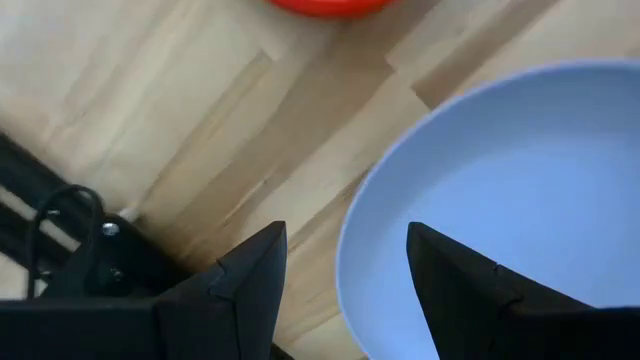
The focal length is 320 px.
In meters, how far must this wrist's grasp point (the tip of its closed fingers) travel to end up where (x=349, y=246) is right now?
0.116

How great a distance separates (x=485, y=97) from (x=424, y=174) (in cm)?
6.1

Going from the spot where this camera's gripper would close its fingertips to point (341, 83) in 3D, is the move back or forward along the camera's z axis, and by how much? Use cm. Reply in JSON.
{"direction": "forward", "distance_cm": 9.4}

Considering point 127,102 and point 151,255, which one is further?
point 151,255

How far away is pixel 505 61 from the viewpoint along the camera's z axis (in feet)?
0.631

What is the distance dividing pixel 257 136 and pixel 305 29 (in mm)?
74

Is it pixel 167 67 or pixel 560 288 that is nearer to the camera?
pixel 167 67

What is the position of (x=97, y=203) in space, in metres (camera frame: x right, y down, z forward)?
(-0.161, 0.015, 0.230)

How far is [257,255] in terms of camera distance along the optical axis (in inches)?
3.10

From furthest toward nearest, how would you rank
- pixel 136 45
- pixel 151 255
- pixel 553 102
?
pixel 151 255 → pixel 136 45 → pixel 553 102

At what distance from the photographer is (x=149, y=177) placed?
0.236 m

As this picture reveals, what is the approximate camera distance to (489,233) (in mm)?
233

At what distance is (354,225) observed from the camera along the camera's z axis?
0.215 m

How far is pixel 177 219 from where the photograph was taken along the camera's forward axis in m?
0.247

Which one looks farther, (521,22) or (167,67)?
(167,67)

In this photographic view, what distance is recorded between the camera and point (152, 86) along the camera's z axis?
212 millimetres

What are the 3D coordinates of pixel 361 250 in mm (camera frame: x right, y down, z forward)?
(28, 48, 232)

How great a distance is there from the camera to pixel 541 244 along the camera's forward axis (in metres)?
0.233

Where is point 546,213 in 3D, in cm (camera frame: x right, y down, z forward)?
(15.7, 2.1, 22.4)

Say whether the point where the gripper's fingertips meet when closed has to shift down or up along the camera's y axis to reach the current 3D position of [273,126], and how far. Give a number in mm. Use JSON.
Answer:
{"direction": "up", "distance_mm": 57}

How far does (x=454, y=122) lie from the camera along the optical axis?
0.192m

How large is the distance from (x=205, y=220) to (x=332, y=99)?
132mm

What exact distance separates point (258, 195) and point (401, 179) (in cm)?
10.2

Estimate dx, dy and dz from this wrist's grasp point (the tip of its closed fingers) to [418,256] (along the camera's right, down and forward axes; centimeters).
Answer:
(1.9, 0.3, -1.2)

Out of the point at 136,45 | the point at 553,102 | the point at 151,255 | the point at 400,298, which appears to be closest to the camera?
the point at 553,102

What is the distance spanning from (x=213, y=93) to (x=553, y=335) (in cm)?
21.0

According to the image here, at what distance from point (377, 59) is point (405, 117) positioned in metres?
0.040
